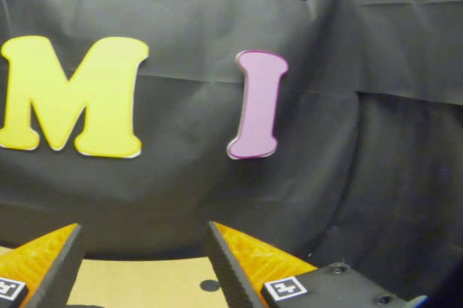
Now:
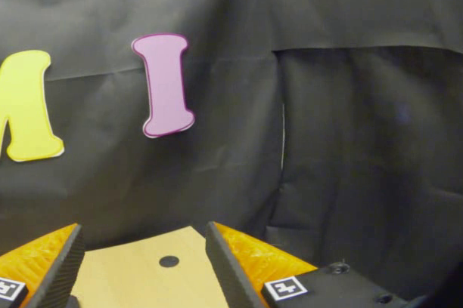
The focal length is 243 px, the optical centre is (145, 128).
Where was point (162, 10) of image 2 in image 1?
[266, 28]
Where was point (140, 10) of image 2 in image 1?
[244, 22]
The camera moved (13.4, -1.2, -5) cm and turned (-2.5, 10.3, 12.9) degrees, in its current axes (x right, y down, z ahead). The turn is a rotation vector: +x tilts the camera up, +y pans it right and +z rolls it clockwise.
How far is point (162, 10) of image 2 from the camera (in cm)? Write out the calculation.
Match in image 1: (266, 28)
Lens distortion: too large to triangulate
Depth ≈ 82.1 cm
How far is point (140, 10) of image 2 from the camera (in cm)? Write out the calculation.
Match in image 1: (244, 22)
Lens distortion: too large to triangulate
Depth ≈ 79.5 cm
